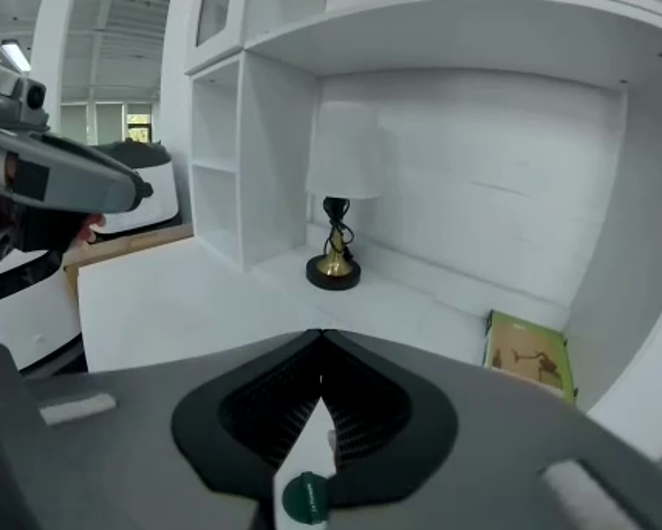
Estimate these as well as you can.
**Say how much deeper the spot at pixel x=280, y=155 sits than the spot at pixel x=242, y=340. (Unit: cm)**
12.1 centimeters.

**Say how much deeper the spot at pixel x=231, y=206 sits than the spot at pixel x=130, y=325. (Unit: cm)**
38.6 centimeters.

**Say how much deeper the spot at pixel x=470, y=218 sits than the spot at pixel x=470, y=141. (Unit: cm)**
5.9 centimeters.

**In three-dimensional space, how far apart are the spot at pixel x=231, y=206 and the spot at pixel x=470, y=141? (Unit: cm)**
72.3 centimeters.

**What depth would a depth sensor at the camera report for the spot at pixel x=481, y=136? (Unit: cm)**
36.1 centimeters.

